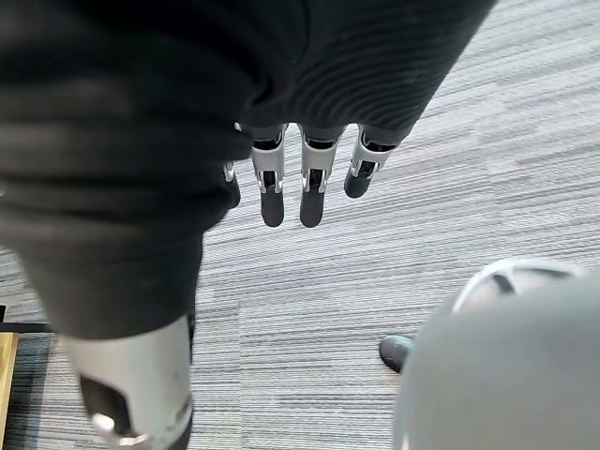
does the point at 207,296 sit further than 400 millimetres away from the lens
yes
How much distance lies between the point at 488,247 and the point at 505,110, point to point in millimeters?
The 3D distance between the point at 488,247 and the point at 505,110 comes to 286 millimetres.
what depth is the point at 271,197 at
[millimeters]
Seen from the camera, the point at 271,197 lies at a depth of 157 millimetres.
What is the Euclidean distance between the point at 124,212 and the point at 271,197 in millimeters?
Measured point to point, the point at 124,212 and the point at 271,197 are 113 millimetres apart.
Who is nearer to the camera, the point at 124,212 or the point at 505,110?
Comparing the point at 124,212 with the point at 505,110, the nearer to the camera is the point at 124,212.
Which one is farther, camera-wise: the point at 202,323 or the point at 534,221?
Between the point at 202,323 and the point at 534,221, the object deeper in the scene is the point at 202,323.
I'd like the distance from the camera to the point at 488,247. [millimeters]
The scene depth at the point at 488,247 is 512 millimetres.
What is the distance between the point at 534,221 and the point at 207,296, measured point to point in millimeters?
A string stretched from the point at 534,221 to the point at 207,296 would measure 683 millimetres.
